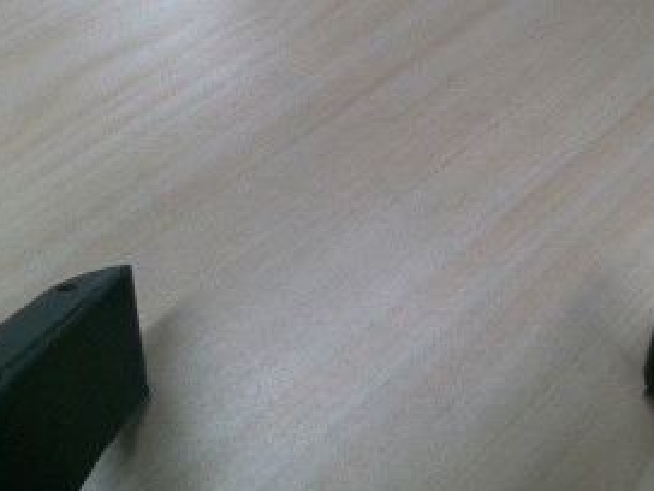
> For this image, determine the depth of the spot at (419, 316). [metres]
Approximately 0.133 m.
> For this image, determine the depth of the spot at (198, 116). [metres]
Approximately 0.163 m.
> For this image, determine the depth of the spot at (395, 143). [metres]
Approximately 0.157 m.
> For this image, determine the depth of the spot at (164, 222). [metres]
Approximately 0.146 m.
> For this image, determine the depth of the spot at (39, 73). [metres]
Approximately 0.172 m.
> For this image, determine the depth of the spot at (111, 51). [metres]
Approximately 0.176 m.
